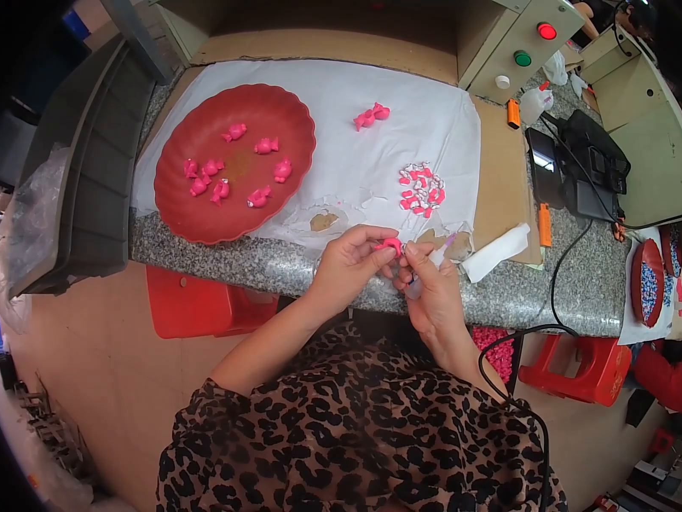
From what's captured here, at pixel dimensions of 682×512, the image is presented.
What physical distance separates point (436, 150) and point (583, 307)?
1.397 feet

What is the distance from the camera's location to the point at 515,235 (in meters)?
0.337

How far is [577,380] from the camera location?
2.193 ft

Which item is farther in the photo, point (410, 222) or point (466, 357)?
point (410, 222)

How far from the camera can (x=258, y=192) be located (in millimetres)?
338

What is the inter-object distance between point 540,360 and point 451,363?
44.62 inches

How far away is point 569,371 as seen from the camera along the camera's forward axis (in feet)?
3.492

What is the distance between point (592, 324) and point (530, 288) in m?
0.226

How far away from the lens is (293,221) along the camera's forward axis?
346mm

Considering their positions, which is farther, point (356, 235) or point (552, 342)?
point (552, 342)

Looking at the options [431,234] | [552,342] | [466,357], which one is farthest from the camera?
[552,342]

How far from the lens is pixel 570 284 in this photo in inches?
13.68

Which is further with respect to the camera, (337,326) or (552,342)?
(552,342)

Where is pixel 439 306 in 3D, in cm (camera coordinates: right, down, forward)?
(10.7, 5.4, 26.5)

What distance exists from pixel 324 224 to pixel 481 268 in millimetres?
233

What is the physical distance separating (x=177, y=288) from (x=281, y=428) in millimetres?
583

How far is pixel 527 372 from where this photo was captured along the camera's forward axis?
3.263 ft

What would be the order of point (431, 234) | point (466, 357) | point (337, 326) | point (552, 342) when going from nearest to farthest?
point (466, 357) < point (431, 234) < point (337, 326) < point (552, 342)

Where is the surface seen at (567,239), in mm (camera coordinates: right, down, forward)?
(425, -42, 359)

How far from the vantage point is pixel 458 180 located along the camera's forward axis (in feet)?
1.140

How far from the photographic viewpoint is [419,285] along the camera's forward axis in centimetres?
28.8

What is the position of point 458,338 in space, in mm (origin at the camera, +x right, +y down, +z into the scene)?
(134, 95, 270)

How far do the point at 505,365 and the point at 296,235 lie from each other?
117.2 cm
